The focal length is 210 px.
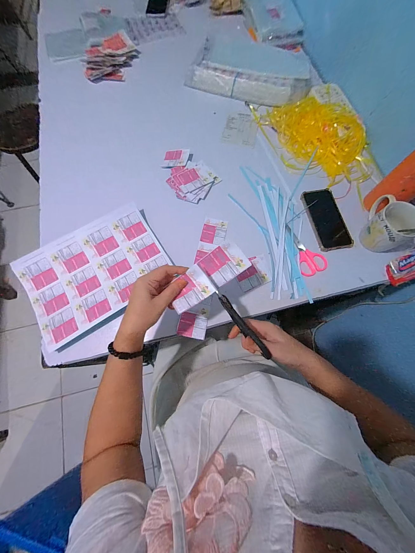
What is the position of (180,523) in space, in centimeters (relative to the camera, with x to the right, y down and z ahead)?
(-2.2, 19.8, 17.1)

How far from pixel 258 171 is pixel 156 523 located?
690 millimetres

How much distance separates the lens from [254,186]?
0.576m

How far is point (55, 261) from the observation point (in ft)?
1.575

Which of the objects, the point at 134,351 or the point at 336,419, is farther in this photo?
the point at 134,351

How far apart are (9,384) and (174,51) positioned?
1.694 meters

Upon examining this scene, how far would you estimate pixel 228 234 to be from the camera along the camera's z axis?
0.525 m

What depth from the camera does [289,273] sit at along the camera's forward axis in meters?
0.488

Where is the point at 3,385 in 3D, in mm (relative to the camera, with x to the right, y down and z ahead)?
(-1108, 589, 1155)

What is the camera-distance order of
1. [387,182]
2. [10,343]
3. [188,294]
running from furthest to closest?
1. [10,343]
2. [387,182]
3. [188,294]

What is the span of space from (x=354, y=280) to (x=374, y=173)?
12.34 inches

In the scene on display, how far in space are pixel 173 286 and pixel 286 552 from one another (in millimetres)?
298

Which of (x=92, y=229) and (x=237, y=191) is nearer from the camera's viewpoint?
(x=92, y=229)

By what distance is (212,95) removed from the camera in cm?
66.8

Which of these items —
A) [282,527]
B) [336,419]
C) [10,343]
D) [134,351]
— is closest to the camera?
[282,527]

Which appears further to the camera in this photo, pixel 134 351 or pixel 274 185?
pixel 274 185

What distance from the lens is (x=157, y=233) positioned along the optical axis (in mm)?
520

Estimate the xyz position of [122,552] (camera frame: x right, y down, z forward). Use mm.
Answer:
(-69, 225, 173)

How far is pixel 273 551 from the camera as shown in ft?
0.541

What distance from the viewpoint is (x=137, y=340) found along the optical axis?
1.062 feet

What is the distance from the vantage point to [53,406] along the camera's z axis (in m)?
1.122

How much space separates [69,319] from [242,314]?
366 mm

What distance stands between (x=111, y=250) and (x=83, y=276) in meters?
0.084
